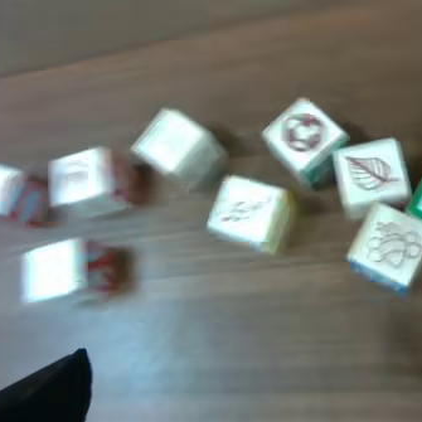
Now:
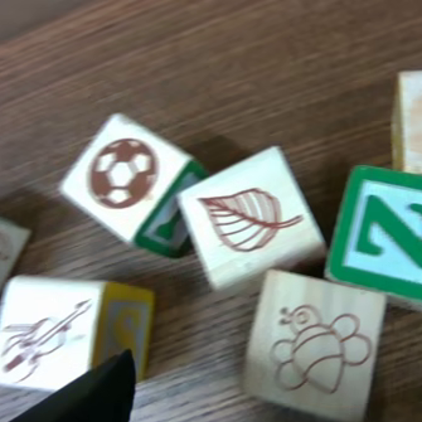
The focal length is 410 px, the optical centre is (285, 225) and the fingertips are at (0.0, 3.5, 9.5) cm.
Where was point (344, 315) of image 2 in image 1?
[411, 232]
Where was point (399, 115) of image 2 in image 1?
out of view
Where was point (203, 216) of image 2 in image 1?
[346, 166]
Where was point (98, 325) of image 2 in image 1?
[275, 211]
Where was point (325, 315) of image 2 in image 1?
[401, 230]
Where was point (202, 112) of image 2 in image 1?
[345, 105]
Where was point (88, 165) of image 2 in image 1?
[282, 123]
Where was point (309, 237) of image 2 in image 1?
[401, 190]
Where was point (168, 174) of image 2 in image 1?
[328, 138]
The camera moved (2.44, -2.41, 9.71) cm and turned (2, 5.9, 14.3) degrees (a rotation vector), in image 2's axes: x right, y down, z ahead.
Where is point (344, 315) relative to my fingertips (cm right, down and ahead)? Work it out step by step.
Match in image 1: (411, 232)
Lens distortion: small
Without the rotation = (411, 232) rotated by (-2, -5.9, -14.3) degrees = (366, 220)
Shift in y = 220 - 315 = -95 px
Pixels from centre = 220 - 225 = -5 px
Depth = (focal length · move down - pixels from centre · move ahead) / shift = (410 · (-2.41) - (-5) · 9.71) / (-95) = (-988.1 - (-48.55)) / (-95) = -939.55 / (-95) = 9.9 cm
Right of the camera = (x - centre x) · depth / focal length = (344 - 285) · 9.9 / 410 = 1.4 cm
Down from the camera = (y - centre y) · depth / focal length = (315 - 225) · 9.9 / 410 = 2.2 cm
Offset = (right, down, depth) - fingertips = (1.4, 2.2, 9.9) - (0.0, 3.5, 9.5) = (1.4, -1.3, 0.4) cm
Would the fingertips close on that exact spot? maybe
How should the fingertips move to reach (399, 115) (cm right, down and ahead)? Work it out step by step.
Match in image 1: out of view, so can't triangulate
Depth by eye ≈ 11.6 cm
Right of the camera = (x - centre x) · depth / focal length = (399 - 285) · 11.6 / 410 = 3.2 cm
Down from the camera = (y - centre y) · depth / focal length = (115 - 225) · 11.6 / 410 = -3.1 cm
Offset = (right, down, depth) - fingertips = (3.2, -3.1, 11.6) - (0.0, 3.5, 9.5) = (3.2, -6.6, 2.1) cm
Would the fingertips close on that exact spot? no
